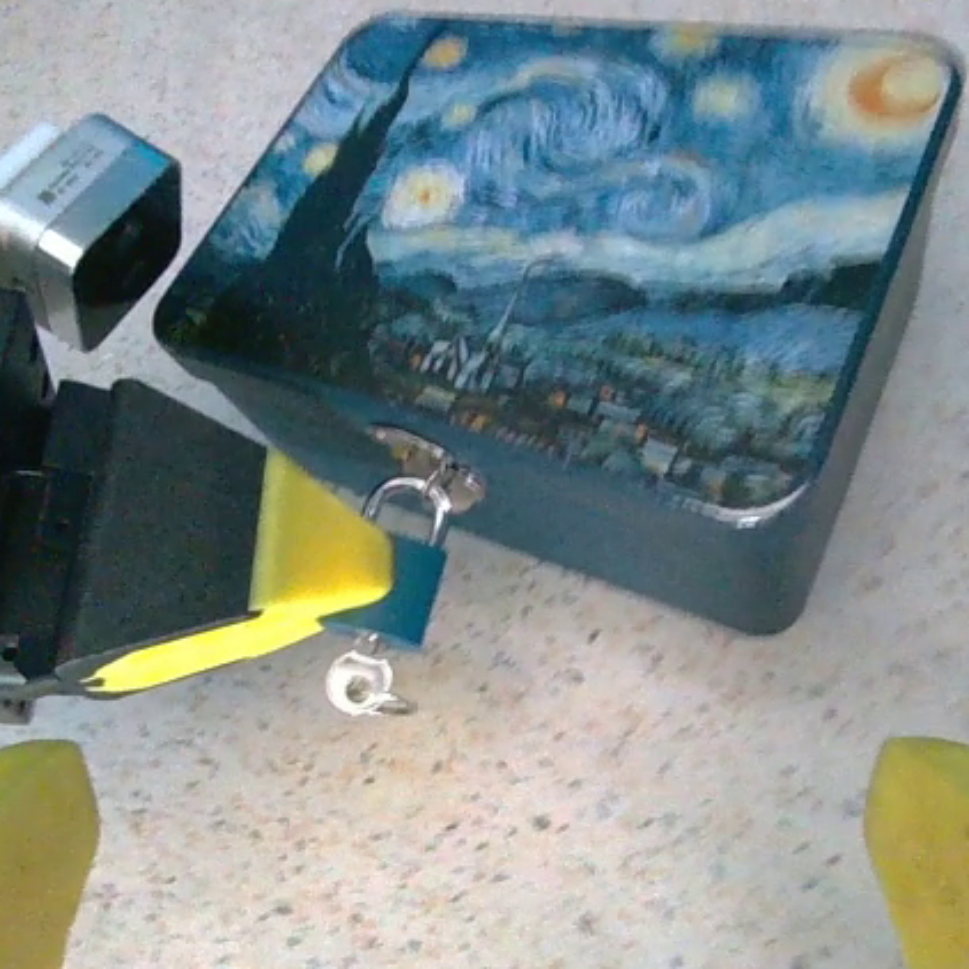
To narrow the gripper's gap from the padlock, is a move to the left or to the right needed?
left
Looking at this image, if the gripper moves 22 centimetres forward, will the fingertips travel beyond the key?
yes
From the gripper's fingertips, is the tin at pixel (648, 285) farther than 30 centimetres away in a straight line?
no
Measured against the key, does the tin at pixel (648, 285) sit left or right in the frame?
right
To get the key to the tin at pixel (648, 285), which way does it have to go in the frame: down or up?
up
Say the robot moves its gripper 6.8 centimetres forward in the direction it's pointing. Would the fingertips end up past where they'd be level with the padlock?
no
